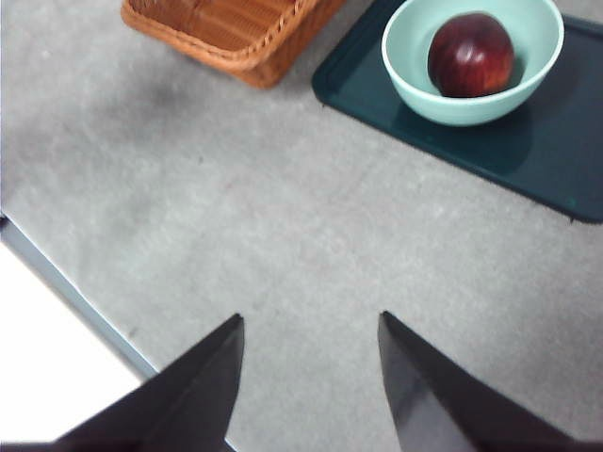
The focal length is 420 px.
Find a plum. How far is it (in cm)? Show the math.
Pixel: (470, 53)
Edges: (429, 55), (514, 55)
Size in the image = 514 - 429 = 85 px
Real size ≈ 5.9 cm
Distance from the camera = focal length * real size / size in the image = 420 * 5.9 / 85 = 29.2 cm
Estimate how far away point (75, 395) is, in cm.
32.3
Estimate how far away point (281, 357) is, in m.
0.30
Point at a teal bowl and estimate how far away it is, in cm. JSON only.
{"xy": [407, 87], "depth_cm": 30.1}
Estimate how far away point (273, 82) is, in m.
0.40
